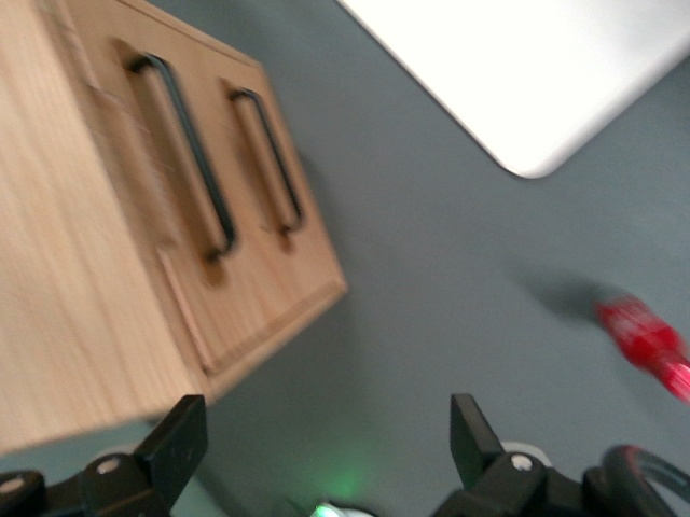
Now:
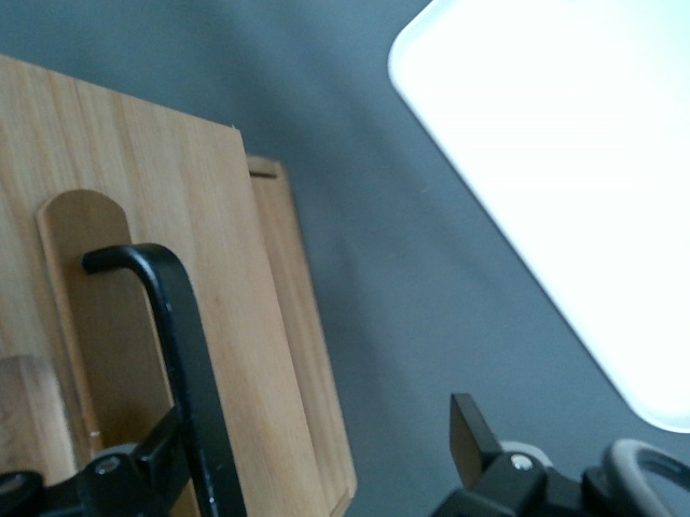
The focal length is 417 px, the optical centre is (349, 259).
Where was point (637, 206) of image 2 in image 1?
[495, 43]
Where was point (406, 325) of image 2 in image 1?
[365, 161]
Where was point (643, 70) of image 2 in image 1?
out of view
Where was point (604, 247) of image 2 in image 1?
[480, 75]
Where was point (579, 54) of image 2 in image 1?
out of view
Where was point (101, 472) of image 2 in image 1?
on the gripper
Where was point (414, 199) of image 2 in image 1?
[358, 70]
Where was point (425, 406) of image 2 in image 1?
[386, 216]
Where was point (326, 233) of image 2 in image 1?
[300, 108]
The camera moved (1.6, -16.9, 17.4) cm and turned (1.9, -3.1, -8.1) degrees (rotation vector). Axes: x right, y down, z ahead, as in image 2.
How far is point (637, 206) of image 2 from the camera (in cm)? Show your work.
Match in image 1: (495, 43)
Lens distortion: small
Corrected for the turn = (495, 43) rotated by (-1.9, 3.1, 8.1) degrees = (547, 80)
Parallax in y = 80 − 206 = -126 px
Pixels from centre = 80 − 259 = -179 px
Depth = (focal length × move down − pixels from centre × move ahead) ÷ parallax = (417 × (-16.9) − (-179) × 17.4) ÷ (-126) = (-7047.3 − (-3114.6)) ÷ (-126) = -3932.7 ÷ (-126) = 31.2 cm
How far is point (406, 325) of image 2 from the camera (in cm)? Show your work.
Match in image 1: (365, 161)
Lens distortion: small
Corrected for the turn = (365, 161) rotated by (-1.9, 3.1, 8.1) degrees = (400, 180)
Parallax in y = 180 − 325 = -145 px
Pixels from centre = 180 − 259 = -79 px
Depth = (focal length × move down − pixels from centre × move ahead) ÷ parallax = (417 × (-16.9) − (-79) × 17.4) ÷ (-145) = (-7047.3 − (-1374.6)) ÷ (-145) = -5672.7 ÷ (-145) = 39.1 cm
